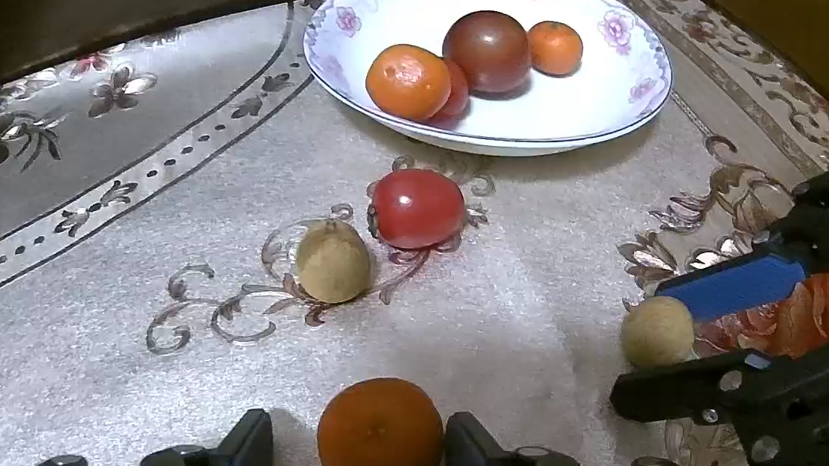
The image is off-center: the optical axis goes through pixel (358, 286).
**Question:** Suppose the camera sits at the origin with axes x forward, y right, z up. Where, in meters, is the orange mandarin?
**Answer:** (0.136, 0.006, -0.036)

